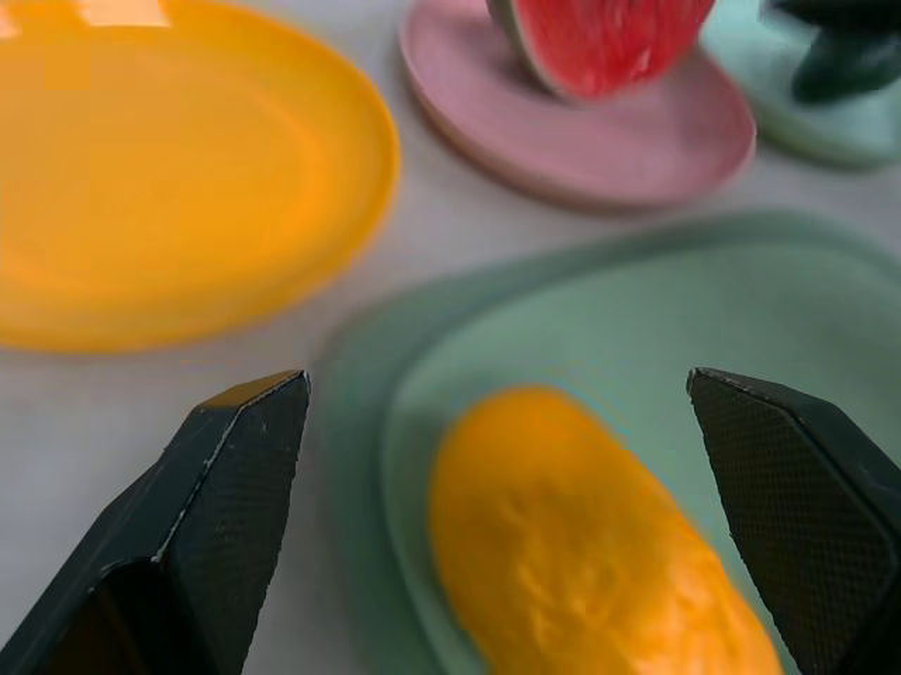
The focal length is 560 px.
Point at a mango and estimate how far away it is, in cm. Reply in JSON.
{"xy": [599, 547], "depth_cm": 11.3}
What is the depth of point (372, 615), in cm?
13.9
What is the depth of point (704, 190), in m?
0.268
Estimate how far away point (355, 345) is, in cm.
18.5
